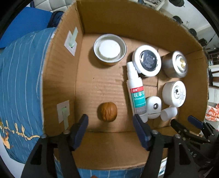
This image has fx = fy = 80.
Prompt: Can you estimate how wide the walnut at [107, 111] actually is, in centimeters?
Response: Approx. 3.0 cm.

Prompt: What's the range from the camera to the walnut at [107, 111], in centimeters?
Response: Approx. 14.9 cm.

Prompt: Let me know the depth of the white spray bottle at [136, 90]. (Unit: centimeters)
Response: Approx. 15.3 cm.

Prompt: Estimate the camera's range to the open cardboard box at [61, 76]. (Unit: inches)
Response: Approx. 4.1 in.

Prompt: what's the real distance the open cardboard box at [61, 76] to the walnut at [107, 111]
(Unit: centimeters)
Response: Approx. 9.7 cm.

